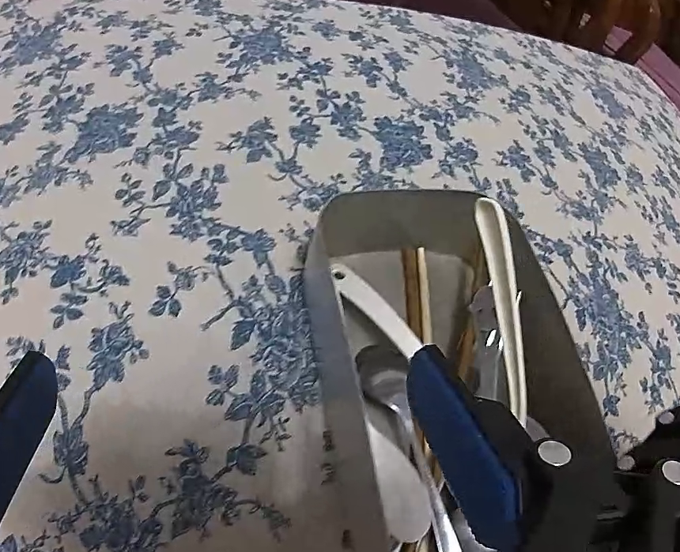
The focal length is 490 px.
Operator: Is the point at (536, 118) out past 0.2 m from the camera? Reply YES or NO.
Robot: YES
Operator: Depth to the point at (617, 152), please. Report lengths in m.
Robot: Roughly 0.472 m.
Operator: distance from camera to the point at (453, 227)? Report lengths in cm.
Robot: It's 29.3 cm away.
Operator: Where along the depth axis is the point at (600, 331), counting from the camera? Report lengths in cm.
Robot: Estimated at 31.1 cm.
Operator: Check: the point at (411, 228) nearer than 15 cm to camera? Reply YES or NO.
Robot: NO
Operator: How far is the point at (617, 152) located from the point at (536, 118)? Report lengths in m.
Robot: That's roughly 0.113 m.
